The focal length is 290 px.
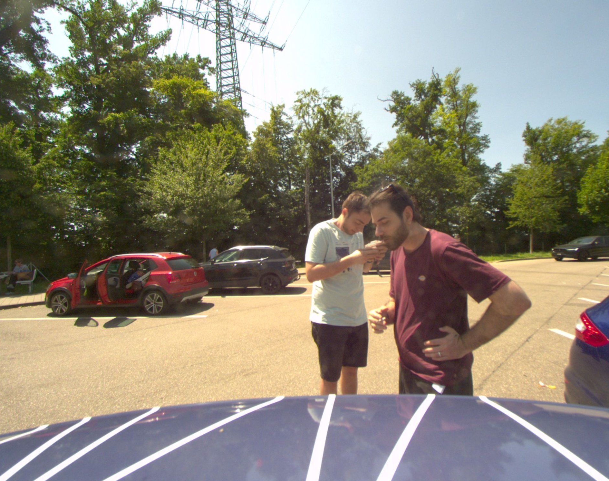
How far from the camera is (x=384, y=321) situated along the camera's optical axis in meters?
1.23

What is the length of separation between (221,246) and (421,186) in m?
21.8

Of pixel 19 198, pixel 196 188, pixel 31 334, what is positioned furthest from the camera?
pixel 196 188

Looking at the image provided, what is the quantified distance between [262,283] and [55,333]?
5.02 m

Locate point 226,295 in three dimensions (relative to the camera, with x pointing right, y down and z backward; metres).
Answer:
(-2.61, 1.93, -10.45)

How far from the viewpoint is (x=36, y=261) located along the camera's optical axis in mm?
20034

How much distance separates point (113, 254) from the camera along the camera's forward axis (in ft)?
72.1

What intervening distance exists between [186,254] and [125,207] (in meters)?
5.15

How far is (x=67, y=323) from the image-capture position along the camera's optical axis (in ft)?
24.8

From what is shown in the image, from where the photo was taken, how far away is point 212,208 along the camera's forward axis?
16874 mm

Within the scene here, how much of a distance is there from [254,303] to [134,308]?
300cm

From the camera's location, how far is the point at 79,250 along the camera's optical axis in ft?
67.6

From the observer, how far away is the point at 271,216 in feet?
76.3

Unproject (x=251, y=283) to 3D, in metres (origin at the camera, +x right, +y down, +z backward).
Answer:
(-1.64, 1.43, -9.79)

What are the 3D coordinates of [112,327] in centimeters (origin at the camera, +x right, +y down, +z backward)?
(-418, 194, -691)

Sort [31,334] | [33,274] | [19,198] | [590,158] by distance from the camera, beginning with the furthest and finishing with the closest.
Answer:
[590,158] → [19,198] → [33,274] → [31,334]

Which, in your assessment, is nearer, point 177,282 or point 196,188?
point 177,282

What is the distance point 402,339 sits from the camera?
1.24 metres

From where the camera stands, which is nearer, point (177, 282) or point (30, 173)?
point (177, 282)

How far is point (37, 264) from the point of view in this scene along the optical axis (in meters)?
21.6

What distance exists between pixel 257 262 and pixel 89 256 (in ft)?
53.9

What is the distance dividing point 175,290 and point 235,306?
1849 mm
